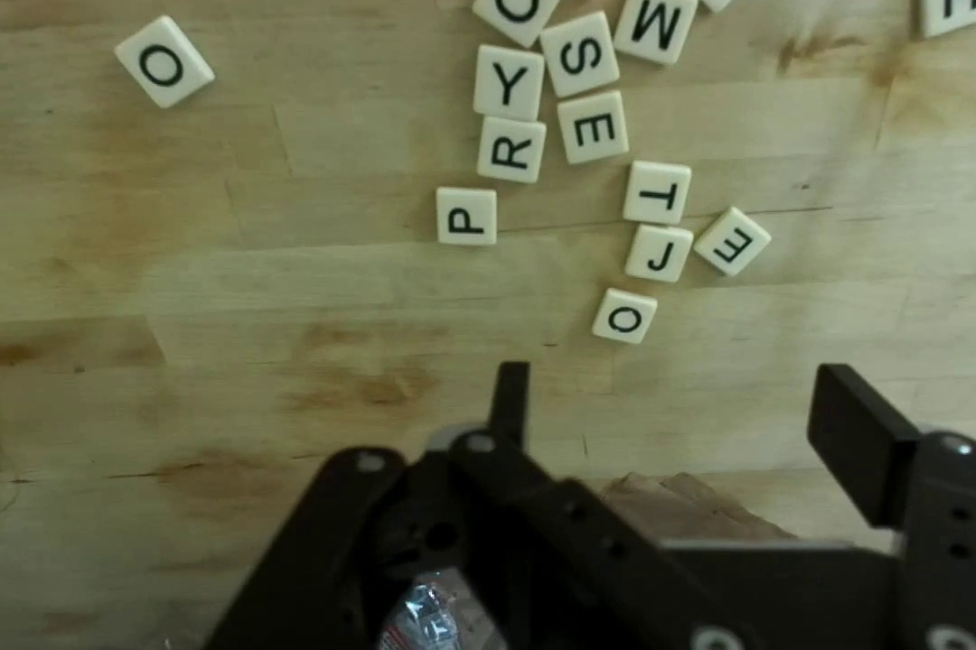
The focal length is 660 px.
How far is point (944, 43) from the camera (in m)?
0.188
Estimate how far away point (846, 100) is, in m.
0.197
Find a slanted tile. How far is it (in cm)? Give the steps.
Position in the image: (733, 240)
Opposite edges: (711, 265), (752, 220)
Apparent size = sqrt((752 - 711)^2 + (265 - 220)^2) = 61 px
Physical size: about 1.9 cm
Distance from the camera = focal length * physical size / apparent size = 660 * 1.9 / 61 = 20.6 cm
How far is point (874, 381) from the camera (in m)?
0.258
